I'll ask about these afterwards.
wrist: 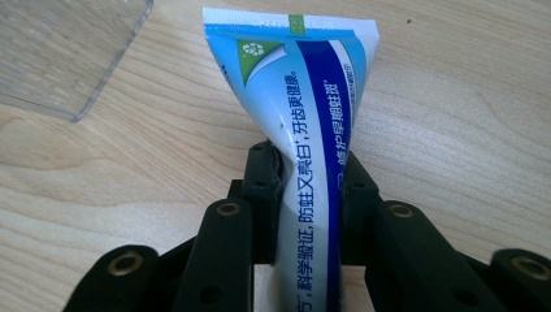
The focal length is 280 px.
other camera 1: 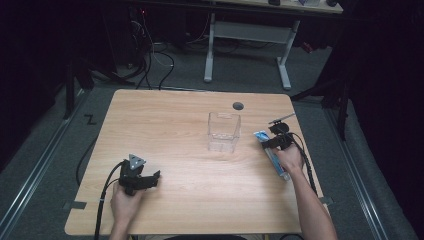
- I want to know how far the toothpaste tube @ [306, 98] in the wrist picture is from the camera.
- 80 millimeters
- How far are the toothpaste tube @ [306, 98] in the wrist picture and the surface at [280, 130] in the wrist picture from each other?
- 12 millimeters
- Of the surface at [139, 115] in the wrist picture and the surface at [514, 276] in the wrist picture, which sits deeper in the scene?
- the surface at [139, 115] in the wrist picture
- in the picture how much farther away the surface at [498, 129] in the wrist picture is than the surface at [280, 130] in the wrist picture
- 41 millimeters
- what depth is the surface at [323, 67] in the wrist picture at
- 83 millimeters
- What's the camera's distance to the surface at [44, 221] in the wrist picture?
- 139 millimeters
